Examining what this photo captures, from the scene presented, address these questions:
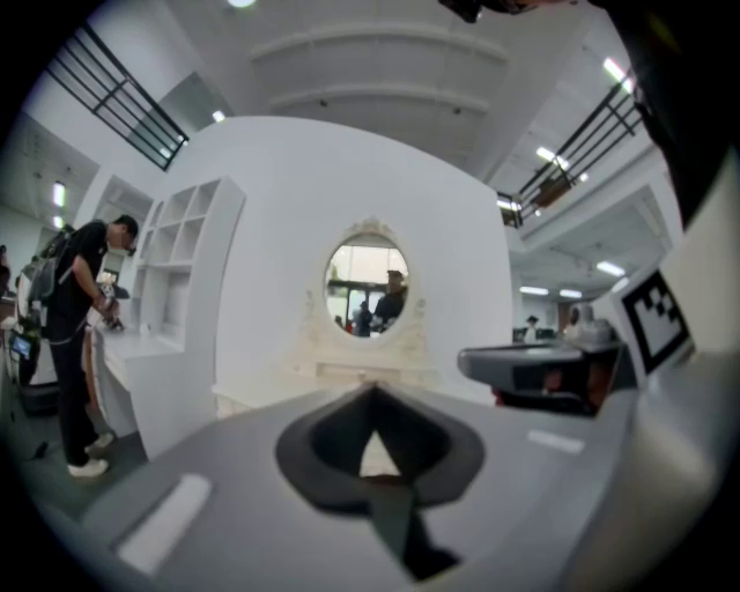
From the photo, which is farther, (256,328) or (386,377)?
(256,328)

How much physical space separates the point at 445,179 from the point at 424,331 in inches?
39.99

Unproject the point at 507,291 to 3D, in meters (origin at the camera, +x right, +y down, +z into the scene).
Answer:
(0.825, -0.026, 0.906)

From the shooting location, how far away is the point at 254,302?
35.87 inches

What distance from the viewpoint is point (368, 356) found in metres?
0.830

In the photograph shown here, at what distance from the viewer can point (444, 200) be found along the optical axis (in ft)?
3.201

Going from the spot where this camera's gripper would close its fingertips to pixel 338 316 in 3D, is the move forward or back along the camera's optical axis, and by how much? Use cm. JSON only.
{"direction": "forward", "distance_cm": 77.8}

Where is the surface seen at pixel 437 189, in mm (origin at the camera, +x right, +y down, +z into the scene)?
(430, -698, 991)

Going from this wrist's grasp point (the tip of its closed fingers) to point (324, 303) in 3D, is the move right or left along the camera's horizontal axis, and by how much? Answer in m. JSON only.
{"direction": "left", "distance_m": 0.247}

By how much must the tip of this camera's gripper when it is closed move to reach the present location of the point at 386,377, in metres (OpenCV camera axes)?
(0.062, 0.317, 0.639)

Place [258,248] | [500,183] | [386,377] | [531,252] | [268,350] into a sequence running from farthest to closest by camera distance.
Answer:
[500,183] → [531,252] → [258,248] → [268,350] → [386,377]

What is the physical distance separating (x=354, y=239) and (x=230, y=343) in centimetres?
98.8

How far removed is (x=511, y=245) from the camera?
2.696m

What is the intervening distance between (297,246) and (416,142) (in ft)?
14.037

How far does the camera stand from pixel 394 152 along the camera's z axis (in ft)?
3.449

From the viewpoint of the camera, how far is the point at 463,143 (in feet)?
10.078

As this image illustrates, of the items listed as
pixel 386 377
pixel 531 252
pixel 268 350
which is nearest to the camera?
pixel 386 377

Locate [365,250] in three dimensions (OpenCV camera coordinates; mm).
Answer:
(-30, -254, 943)

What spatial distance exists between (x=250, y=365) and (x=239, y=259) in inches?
26.39

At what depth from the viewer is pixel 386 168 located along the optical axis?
3.335 ft

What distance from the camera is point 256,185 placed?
1.049 meters

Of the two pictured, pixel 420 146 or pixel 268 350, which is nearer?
pixel 268 350

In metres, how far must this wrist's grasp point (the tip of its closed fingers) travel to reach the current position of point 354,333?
0.784

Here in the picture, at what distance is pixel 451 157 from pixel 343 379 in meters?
5.135

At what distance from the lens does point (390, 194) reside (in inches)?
38.35

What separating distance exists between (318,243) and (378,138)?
1016 millimetres
